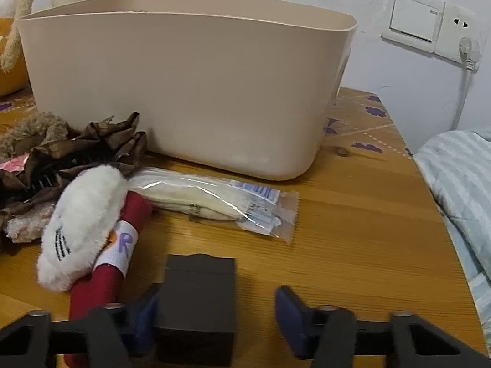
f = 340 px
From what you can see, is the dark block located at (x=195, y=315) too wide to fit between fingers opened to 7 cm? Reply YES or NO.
NO
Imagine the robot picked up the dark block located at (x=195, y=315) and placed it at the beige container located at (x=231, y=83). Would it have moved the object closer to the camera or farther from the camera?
farther
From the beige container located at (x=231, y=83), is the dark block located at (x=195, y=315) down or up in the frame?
down
